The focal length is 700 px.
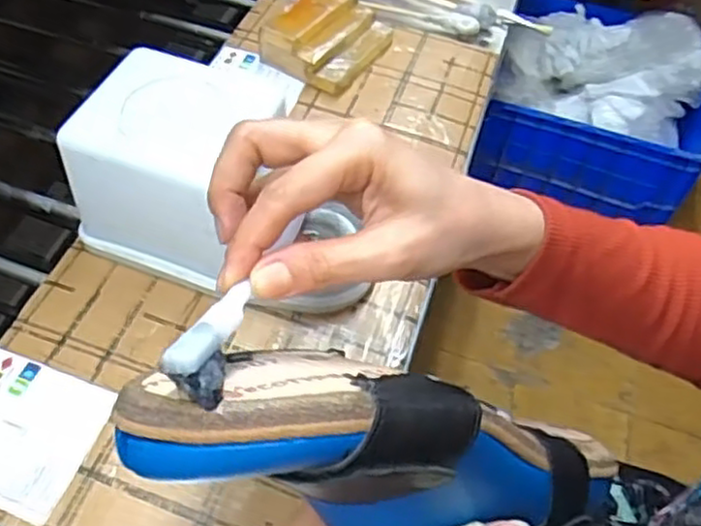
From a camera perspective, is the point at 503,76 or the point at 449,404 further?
the point at 503,76

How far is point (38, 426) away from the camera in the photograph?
395 mm

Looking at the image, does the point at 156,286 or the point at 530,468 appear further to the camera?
the point at 156,286

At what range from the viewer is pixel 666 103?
1.40m

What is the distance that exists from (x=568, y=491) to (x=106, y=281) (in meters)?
0.30

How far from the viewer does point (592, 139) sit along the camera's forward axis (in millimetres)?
1354

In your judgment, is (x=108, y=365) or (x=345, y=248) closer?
(x=345, y=248)

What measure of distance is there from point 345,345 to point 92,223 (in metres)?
0.18

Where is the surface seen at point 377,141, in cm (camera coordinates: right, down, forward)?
(1.0, -4.8, 27.2)

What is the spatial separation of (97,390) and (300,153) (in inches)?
8.34

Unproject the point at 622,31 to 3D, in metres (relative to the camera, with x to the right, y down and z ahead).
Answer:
(0.565, -0.485, 1.448)

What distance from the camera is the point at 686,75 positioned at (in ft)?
4.63

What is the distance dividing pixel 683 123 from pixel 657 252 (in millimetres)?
1216

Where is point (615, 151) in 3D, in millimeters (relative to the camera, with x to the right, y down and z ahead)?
(505, -216, 1350)

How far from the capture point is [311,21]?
58.9 centimetres

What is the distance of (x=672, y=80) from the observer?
1.40 metres

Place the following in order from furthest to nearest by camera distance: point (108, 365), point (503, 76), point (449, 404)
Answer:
point (503, 76)
point (108, 365)
point (449, 404)

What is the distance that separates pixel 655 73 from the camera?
54.58 inches

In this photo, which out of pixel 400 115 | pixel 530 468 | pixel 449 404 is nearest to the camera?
pixel 449 404

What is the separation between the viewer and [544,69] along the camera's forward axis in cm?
139.3

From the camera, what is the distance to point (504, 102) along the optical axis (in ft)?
4.52

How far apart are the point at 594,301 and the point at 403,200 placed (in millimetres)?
124

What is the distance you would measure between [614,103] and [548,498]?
120.8cm
